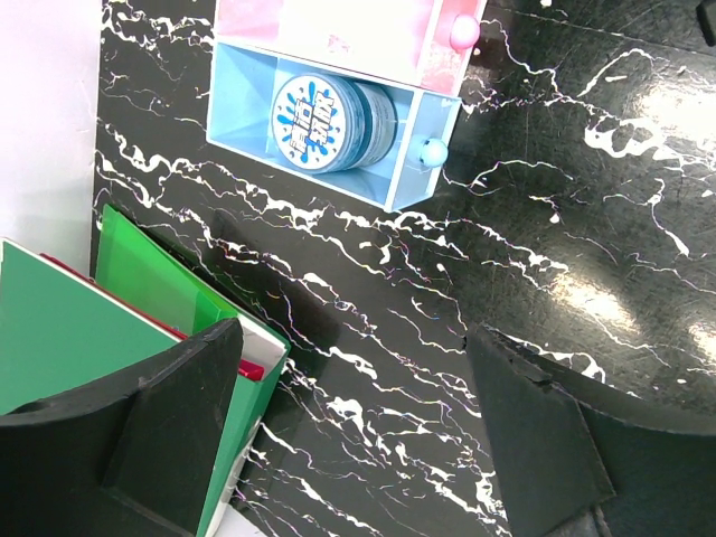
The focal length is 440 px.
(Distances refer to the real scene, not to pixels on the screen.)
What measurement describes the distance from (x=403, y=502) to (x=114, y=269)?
1.428 feet

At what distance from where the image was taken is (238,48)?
0.324 meters

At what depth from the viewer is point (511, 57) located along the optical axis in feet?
0.942

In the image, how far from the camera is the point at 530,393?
95 millimetres

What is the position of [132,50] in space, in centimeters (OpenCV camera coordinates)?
(-24.0, -23.4, 45.5)

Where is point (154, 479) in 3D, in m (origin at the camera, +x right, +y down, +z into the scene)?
(-0.042, 0.042, 0.088)

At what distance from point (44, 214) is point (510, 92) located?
0.518 m

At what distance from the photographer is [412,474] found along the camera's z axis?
0.404 m

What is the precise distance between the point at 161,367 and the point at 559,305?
28.1 centimetres

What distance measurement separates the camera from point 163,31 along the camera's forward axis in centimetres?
42.9

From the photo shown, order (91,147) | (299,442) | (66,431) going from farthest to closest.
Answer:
(91,147) > (299,442) > (66,431)

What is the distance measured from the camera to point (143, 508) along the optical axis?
0.083 m

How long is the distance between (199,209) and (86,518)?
42.3 cm

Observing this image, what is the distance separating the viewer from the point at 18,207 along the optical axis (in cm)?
47.6

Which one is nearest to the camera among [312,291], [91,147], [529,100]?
[529,100]

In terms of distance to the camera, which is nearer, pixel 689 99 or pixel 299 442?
pixel 689 99

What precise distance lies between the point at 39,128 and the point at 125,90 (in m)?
0.098

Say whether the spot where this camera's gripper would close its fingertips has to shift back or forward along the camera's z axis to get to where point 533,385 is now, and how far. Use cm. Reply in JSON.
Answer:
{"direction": "back", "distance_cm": 5.6}

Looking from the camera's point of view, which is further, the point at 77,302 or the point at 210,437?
the point at 77,302

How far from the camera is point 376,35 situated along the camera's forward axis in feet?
1.061

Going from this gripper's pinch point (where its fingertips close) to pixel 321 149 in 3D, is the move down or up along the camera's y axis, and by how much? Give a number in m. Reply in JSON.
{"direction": "up", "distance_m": 0.100}

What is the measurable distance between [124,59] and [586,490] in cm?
55.6

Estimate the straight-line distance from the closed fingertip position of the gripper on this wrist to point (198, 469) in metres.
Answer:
0.063

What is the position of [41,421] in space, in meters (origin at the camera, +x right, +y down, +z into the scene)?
(-0.045, 0.021, 0.061)

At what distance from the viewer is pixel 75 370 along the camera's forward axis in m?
0.432

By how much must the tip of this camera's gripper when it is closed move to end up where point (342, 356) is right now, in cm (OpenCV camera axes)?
(-1.4, 5.9, 26.2)

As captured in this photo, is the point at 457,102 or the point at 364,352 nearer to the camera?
the point at 457,102
